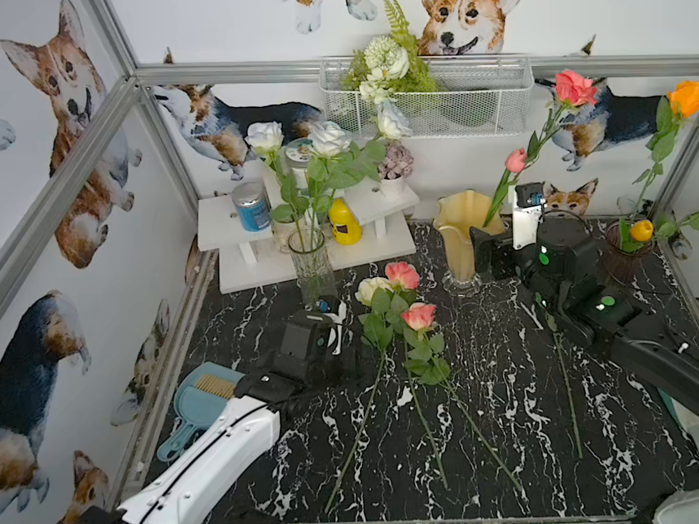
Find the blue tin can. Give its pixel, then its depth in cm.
(250, 199), 95.3 cm
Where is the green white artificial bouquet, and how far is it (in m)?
(392, 65), 0.791 m
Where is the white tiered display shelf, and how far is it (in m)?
(365, 220), 1.032 m
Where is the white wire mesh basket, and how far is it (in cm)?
(473, 97), 86.3 cm
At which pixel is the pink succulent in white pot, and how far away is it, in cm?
(397, 164), 99.6 cm
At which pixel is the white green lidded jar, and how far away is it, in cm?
(296, 151), 92.1 cm
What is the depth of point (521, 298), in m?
1.089
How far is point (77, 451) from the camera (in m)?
0.778
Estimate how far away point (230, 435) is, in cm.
52.2
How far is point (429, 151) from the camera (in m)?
1.113
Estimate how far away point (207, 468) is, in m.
0.484
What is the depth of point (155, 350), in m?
1.035
